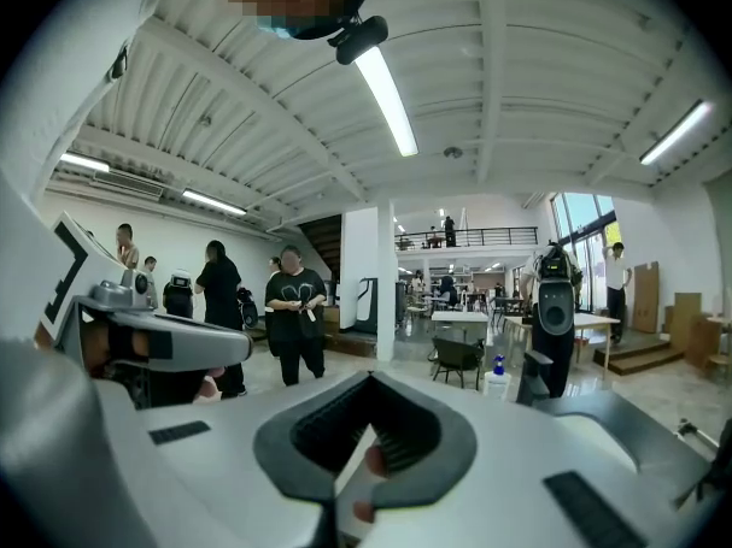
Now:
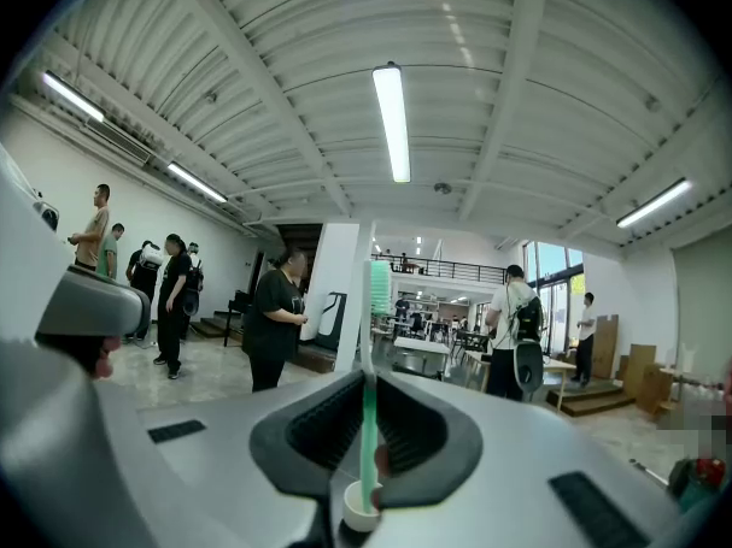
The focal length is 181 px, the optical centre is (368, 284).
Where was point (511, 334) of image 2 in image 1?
moved
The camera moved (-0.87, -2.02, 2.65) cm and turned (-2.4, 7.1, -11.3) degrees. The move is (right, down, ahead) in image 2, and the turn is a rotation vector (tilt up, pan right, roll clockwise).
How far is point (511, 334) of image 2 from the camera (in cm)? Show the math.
In image 1: it moved, so can't triangulate
Depth by eye ≈ 123.3 cm
